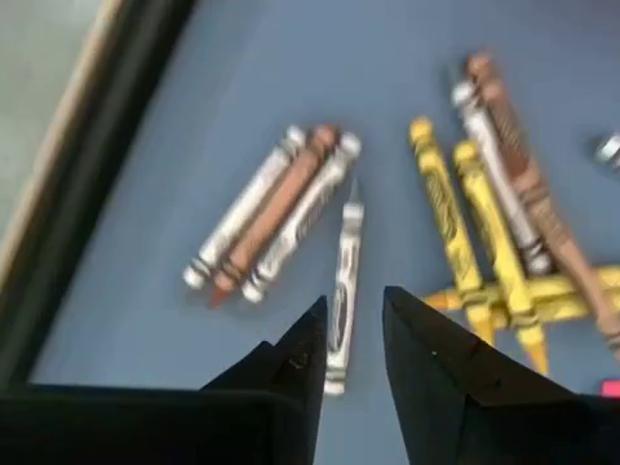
* **far object point column 296, row 216 vs point column 264, row 433:** point column 296, row 216
* **distance camera to point column 475, row 75 (millimeters):** 160
* **Euclidean point column 475, row 75–point column 264, row 433 (millimeters):** 161
* **lens-to-point column 395, row 100 distance (millimeters):** 169
* **depth at point column 248, row 25 (millimeters):** 173
* **point column 248, row 25 distance from point column 296, row 216 (millimeters):** 82
* **point column 597, row 125 distance to camera (millimeters):** 162
